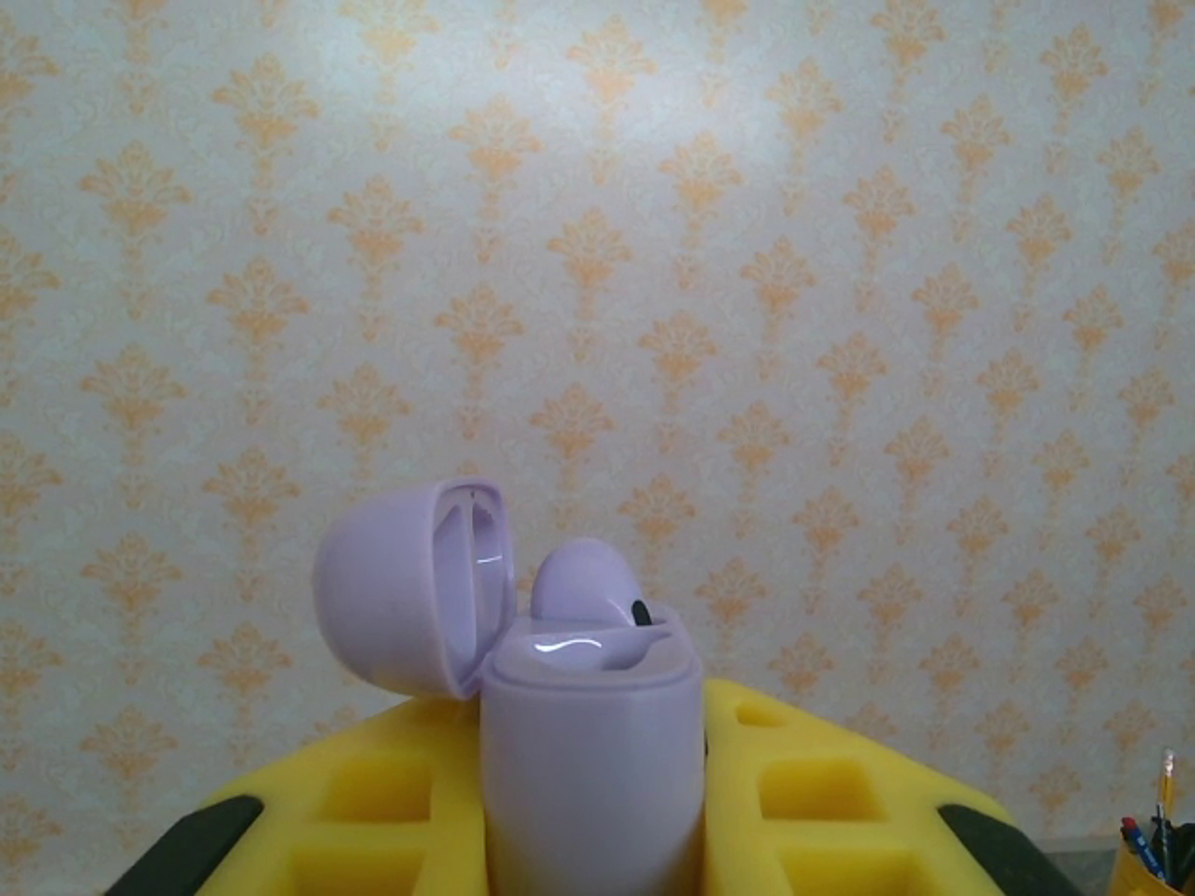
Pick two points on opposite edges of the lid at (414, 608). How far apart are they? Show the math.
Real size ≈ 1.8 cm
Edge pixels: (414, 490), (414, 695)
Apparent size = 695 − 490 = 205 px
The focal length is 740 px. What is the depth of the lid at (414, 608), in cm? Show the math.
Distance from the camera = focal length × real size / apparent size = 740 × 1.8 / 205 = 6.5 cm
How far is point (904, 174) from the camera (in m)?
0.55
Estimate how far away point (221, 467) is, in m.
0.49
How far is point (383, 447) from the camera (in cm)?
50.5
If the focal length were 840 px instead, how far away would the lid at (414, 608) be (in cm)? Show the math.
Distance from the camera = focal length × real size / apparent size = 840 × 1.8 / 205 = 7.4 cm
